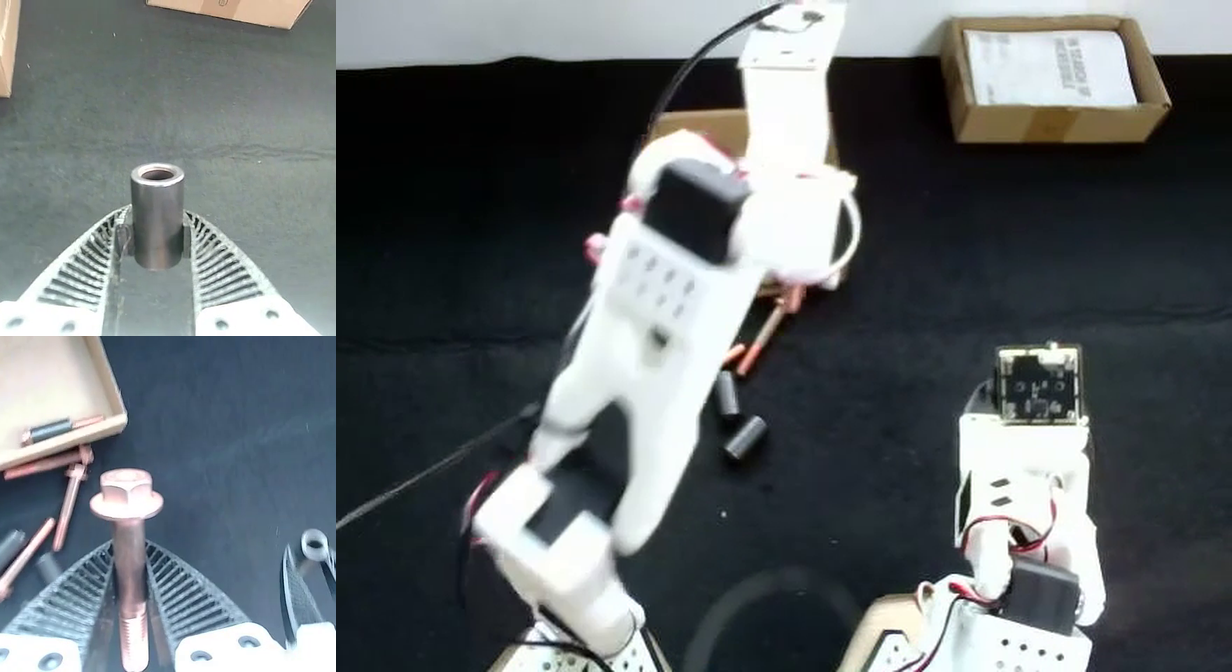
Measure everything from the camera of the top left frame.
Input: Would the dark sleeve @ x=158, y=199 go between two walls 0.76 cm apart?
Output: No.
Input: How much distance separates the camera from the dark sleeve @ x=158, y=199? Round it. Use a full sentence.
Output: Looking through the camera, the dark sleeve @ x=158, y=199 is about 4 in away.
